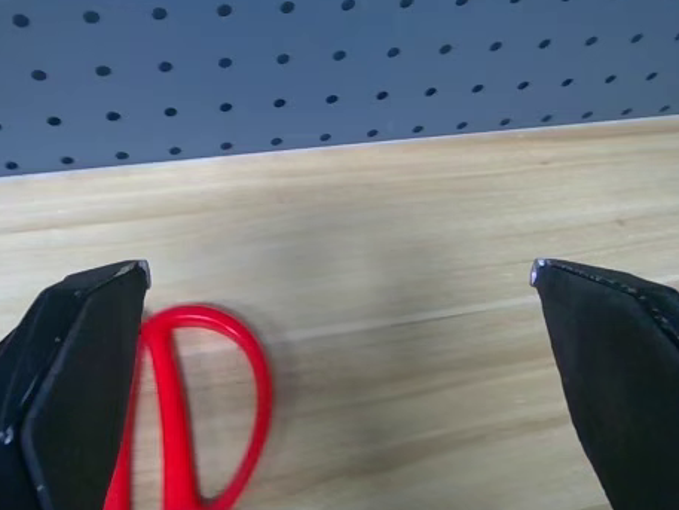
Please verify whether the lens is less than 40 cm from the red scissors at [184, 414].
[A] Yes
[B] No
[A]
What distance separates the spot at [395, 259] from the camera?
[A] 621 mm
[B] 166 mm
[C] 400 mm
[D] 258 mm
[D]
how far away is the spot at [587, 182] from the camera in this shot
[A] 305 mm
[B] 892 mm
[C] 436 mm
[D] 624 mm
[A]
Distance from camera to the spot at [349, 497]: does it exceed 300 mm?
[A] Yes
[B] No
[B]
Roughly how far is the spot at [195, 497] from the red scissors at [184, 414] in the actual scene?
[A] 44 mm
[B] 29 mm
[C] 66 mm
[B]
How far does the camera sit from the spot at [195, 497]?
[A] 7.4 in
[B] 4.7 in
[A]
